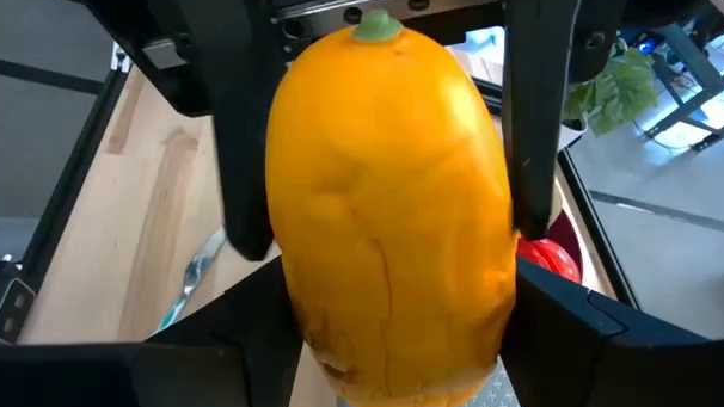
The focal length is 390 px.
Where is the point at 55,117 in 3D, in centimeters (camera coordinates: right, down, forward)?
(-104.8, -29.4, 132.5)

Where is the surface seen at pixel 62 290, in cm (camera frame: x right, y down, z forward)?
(-26.0, 7.6, 33.9)

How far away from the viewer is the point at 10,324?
11.45 inches

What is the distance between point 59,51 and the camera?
146.4cm

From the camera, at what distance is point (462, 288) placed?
73 millimetres

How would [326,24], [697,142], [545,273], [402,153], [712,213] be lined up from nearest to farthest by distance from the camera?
[402,153] < [545,273] < [326,24] < [712,213] < [697,142]

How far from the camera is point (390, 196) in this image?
6.6 centimetres

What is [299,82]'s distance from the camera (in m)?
0.070

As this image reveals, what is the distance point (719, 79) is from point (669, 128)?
44.7 centimetres

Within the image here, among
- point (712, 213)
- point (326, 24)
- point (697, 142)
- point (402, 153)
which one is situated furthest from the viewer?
point (697, 142)

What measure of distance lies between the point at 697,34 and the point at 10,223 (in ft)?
12.955

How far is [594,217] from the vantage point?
0.665 m

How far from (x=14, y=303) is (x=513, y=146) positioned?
0.372 meters

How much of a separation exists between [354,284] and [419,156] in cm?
2.6

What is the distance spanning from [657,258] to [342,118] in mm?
2710

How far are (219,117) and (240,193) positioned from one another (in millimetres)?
20

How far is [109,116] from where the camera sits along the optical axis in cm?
44.4

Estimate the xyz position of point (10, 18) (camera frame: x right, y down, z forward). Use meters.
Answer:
(-1.327, -0.698, 1.462)

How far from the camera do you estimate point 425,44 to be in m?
0.071

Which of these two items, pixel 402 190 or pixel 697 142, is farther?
pixel 697 142

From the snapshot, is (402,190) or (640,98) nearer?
(402,190)

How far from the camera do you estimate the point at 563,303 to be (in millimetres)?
69

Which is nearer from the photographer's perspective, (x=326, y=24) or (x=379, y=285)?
(x=379, y=285)
